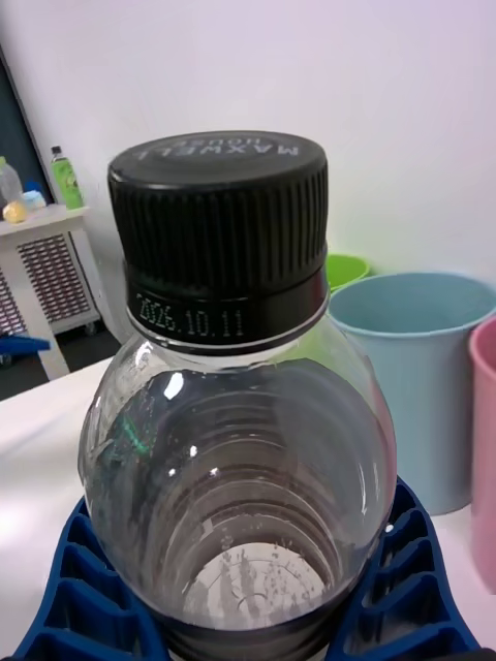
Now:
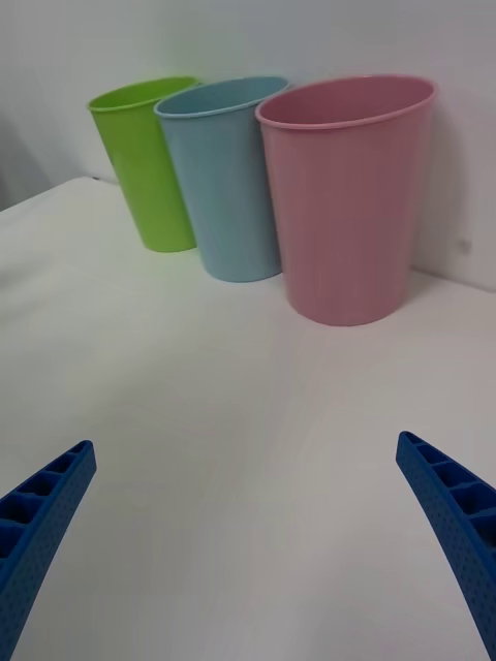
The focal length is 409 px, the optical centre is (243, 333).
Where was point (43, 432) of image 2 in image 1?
out of view
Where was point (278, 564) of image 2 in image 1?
out of view
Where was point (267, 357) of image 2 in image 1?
out of view
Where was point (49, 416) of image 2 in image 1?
out of view
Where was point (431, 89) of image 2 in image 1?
out of view
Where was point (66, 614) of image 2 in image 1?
out of view
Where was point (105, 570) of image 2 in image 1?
out of view
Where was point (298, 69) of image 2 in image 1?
out of view
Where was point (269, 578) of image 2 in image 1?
out of view
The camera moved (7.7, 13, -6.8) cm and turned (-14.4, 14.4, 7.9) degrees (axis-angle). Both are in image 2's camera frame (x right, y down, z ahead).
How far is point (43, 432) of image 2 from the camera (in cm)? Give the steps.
Same point in image 1: out of view, so can't triangulate
Depth by eye ≈ 42.5 cm
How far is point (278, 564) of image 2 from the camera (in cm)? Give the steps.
Same point in image 1: out of view, so can't triangulate
Depth by eye ≈ 29.4 cm
